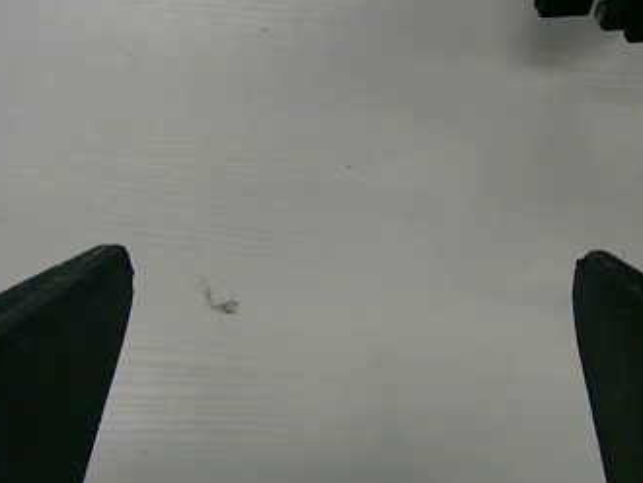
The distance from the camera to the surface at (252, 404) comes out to 37.1 cm.
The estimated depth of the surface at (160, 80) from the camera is 34.6 cm.
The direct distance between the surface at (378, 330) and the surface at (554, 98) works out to 14.0 cm.
